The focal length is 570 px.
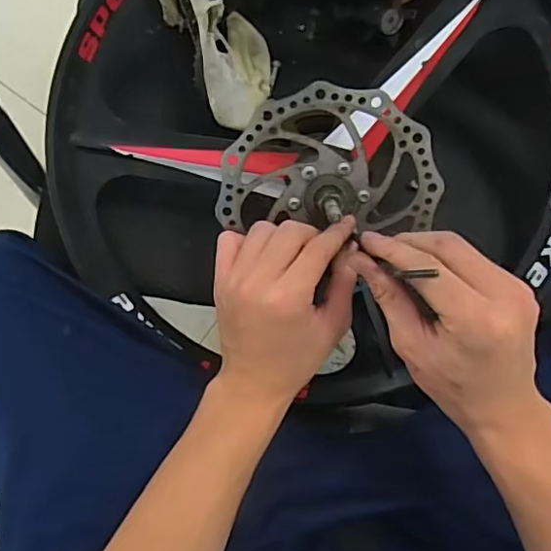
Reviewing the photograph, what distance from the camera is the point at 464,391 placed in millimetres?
305

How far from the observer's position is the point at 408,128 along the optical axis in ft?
1.23

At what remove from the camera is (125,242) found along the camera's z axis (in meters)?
0.48

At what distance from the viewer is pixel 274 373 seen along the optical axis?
0.36 meters

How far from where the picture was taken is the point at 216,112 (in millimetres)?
433

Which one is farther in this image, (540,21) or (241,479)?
(540,21)

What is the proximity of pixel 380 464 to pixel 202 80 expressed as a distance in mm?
334

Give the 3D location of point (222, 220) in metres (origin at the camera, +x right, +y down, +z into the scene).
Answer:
(-0.038, -0.039, 0.397)

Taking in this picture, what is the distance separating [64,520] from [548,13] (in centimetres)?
48.0

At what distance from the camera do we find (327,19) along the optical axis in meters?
0.51

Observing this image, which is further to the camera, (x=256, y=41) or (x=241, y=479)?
(x=256, y=41)

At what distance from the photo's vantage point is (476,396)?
30.1cm

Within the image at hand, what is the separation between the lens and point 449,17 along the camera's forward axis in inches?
15.42

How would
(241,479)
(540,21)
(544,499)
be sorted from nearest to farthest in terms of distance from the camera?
1. (544,499)
2. (241,479)
3. (540,21)

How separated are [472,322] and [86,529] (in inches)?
11.72

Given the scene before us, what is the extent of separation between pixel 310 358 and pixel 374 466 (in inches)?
5.91

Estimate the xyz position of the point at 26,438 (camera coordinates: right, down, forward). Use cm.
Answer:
(-17.2, 11.2, 39.1)

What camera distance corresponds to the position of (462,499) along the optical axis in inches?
16.95

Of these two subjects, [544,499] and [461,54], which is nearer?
[544,499]

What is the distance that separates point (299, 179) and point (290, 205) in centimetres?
2.0

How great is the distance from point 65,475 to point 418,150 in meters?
0.33

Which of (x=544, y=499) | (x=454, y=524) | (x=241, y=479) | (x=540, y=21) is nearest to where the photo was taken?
(x=544, y=499)

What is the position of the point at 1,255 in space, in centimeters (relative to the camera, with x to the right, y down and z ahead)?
(-22.6, -1.7, 46.3)
